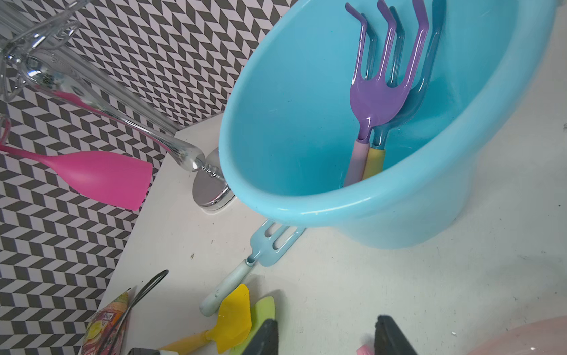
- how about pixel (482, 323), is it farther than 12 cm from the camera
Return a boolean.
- True
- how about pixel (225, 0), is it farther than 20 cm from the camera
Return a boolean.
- True
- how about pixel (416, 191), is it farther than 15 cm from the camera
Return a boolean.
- False
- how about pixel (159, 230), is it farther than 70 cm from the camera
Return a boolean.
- False
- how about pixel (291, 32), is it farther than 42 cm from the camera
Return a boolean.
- False
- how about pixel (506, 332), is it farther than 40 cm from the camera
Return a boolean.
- False
